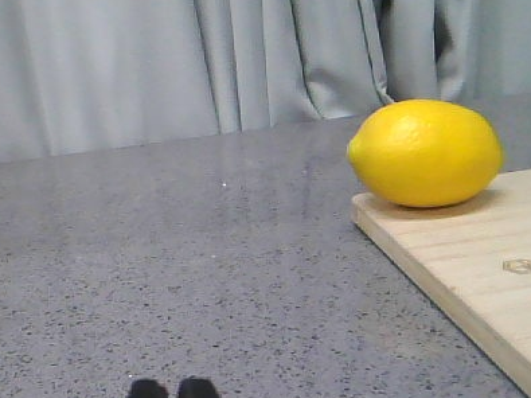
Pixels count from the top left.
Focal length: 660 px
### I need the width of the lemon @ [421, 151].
Approximately 2.4 in

